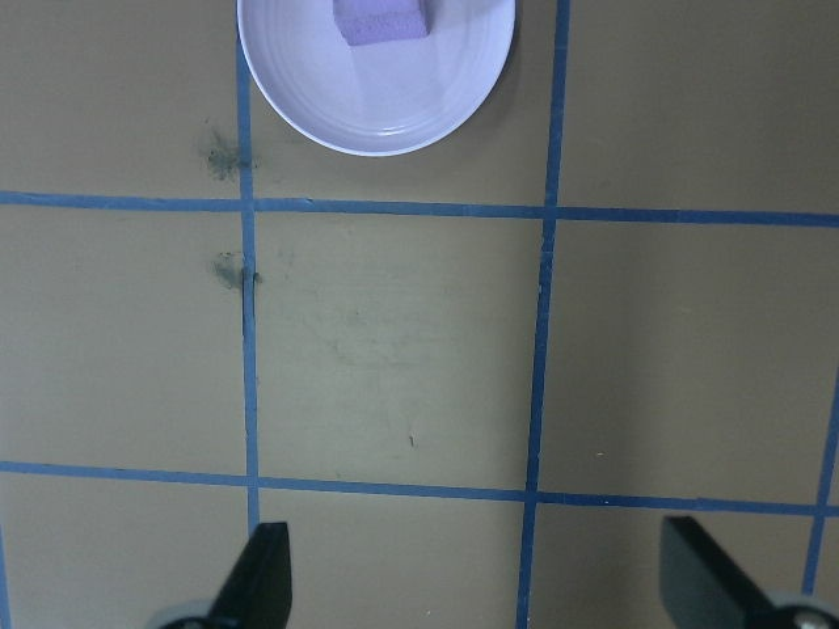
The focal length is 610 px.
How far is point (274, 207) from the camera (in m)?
0.49
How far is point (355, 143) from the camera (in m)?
0.45
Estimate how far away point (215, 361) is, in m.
0.51
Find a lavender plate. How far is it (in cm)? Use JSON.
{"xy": [380, 110], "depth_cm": 46.2}
